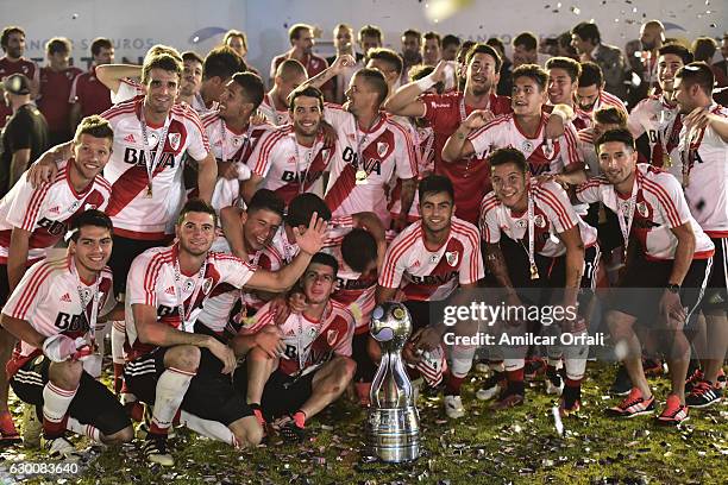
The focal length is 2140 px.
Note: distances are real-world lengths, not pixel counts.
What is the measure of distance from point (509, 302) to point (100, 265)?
2640 mm

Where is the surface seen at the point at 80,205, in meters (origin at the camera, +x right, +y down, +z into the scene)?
(-1.36, -0.18, 10.29)

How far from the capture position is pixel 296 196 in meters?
11.2

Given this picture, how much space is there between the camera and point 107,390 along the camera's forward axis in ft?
32.8

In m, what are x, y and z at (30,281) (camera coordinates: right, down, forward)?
(-1.50, 0.17, 9.60)

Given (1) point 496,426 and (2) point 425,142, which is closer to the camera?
(1) point 496,426

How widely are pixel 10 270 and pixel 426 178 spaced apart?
2.31 meters

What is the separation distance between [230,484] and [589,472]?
1.55m

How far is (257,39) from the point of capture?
21.1m

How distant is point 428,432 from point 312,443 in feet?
2.21

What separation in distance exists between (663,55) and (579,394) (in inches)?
107

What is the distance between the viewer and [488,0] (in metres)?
21.0

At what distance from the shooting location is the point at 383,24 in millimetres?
21031

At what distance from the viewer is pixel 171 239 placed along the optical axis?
11461mm

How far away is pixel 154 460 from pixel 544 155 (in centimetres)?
341

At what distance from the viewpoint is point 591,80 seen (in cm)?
1348

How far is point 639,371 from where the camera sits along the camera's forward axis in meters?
11.0

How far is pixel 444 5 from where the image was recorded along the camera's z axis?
68.6ft

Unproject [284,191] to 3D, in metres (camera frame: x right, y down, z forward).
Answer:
(-0.45, -0.28, 12.06)

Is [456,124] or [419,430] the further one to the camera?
[456,124]

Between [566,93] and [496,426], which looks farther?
[566,93]
